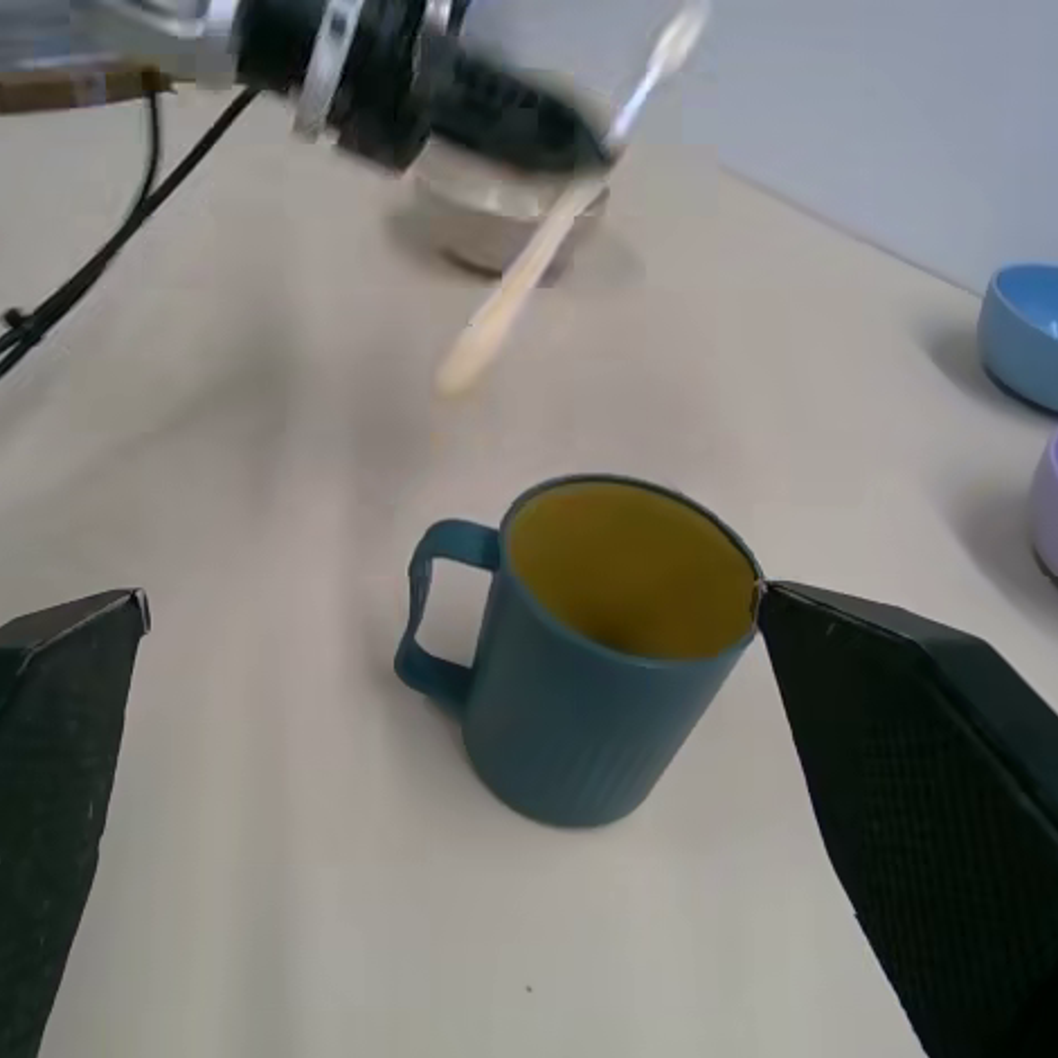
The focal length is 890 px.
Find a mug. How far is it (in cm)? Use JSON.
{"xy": [577, 651], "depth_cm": 23.3}
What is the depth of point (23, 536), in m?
0.36
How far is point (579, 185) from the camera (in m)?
0.31
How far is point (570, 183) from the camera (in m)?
0.31
